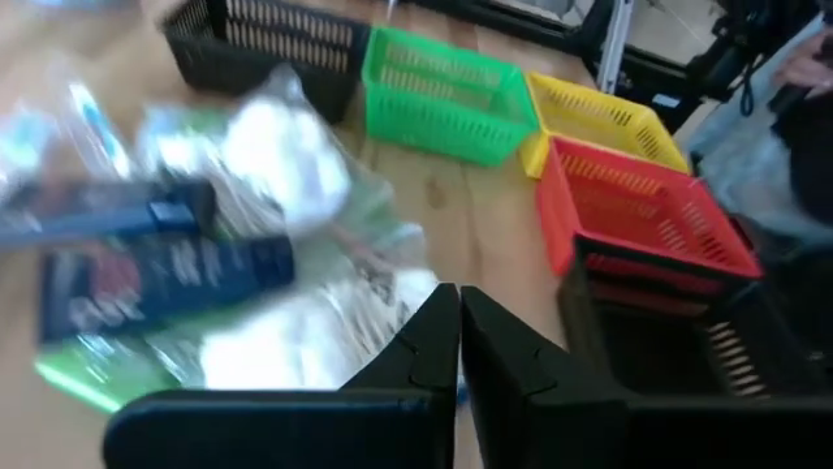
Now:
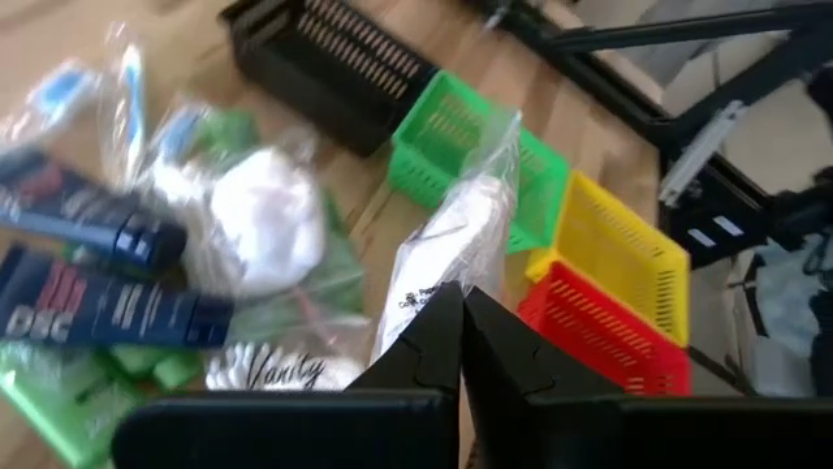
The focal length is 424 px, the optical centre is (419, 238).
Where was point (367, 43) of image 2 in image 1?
[300, 29]
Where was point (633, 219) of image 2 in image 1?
[593, 96]
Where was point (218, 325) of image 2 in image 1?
[282, 256]
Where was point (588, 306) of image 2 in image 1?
[595, 171]
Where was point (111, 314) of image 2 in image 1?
[176, 278]
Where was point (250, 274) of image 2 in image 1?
[290, 216]
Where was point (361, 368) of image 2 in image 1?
[430, 269]
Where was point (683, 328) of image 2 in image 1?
[682, 161]
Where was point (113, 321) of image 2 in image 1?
[182, 282]
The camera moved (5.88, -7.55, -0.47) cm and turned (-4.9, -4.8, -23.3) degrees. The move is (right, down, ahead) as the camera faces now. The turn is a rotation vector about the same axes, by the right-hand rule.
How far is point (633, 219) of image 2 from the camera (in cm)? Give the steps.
Match in image 1: (593, 96)
Lens distortion: small
With the camera's turn undone = (593, 96) rotated by (4.9, 4.8, 23.3) degrees = (694, 143)
Shift in y = 143 - 219 = -76 px
Pixels from centre = 143 - 238 = -95 px
Depth = (focal length * move down - pixels from centre * move ahead) / shift = (424 * (-7.55) - (-95) * (-0.47)) / (-76) = (-3201.2 - 44.65) / (-76) = -3245.85 / (-76) = 42.7 cm
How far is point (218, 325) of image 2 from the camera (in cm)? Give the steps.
Match in image 1: (282, 256)
Lens distortion: small
With the camera's turn undone = (282, 256) rotated by (4.9, 4.8, 23.3) degrees = (330, 173)
Shift in y = 173 - 325 = -152 px
Pixels from centre = 173 - 238 = -65 px
Depth = (focal length * move down - pixels from centre * move ahead) / shift = (424 * (-7.55) - (-65) * (-0.47)) / (-152) = (-3201.2 - 30.55) / (-152) = -3231.75 / (-152) = 21.3 cm
